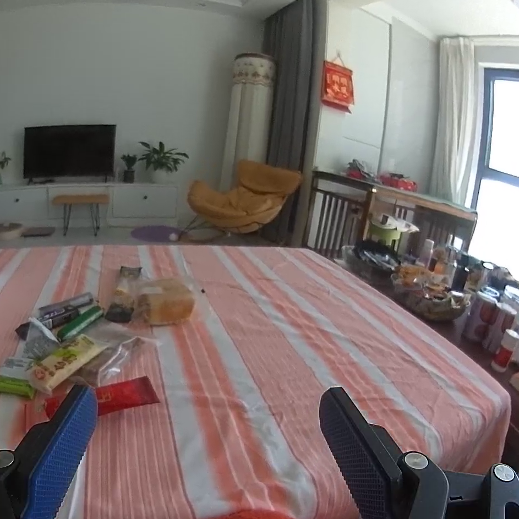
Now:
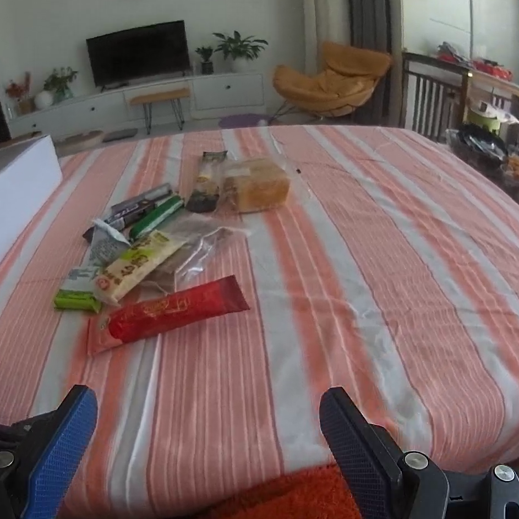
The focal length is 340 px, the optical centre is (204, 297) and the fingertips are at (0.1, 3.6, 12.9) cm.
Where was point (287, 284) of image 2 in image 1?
[190, 386]
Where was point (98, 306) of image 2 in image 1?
[32, 393]
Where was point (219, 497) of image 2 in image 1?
out of view
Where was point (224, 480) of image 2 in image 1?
out of view
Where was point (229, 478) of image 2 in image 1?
out of view
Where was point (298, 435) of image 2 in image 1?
[204, 495]
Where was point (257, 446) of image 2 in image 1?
[172, 505]
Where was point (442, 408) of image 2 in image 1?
[323, 471]
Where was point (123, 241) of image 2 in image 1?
[54, 340]
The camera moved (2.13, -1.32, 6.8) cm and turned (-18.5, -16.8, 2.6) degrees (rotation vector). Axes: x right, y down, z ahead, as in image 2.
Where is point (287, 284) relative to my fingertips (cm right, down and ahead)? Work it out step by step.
Match in image 1: (190, 386)
Lens distortion: too large to triangulate
Estimated depth ≈ 31.2 cm
Right of the camera ≈ 7.8 cm
Down from the camera ≈ -1.2 cm
From the fingertips = (right, down, depth) - fingertips = (7.8, -1.2, 31.2) - (0.1, 3.6, 12.9) = (7.7, -4.8, 18.3) cm
Between the fingers? no
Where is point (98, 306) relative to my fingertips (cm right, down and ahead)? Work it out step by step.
Match in image 1: (32, 393)
Lens distortion: too large to triangulate
Estimated depth ≈ 30.9 cm
Right of the camera ≈ -10.0 cm
Down from the camera ≈ 0.8 cm
From the fingertips = (right, down, depth) - fingertips = (-10.0, 0.8, 30.9) - (0.1, 3.6, 12.9) = (-10.1, -2.8, 18.0) cm
Between the fingers? no
